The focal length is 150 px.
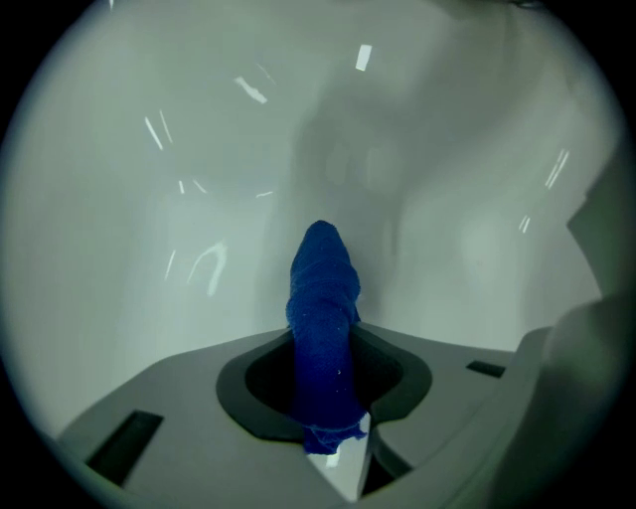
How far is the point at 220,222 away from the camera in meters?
0.15

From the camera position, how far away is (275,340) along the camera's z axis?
71 mm
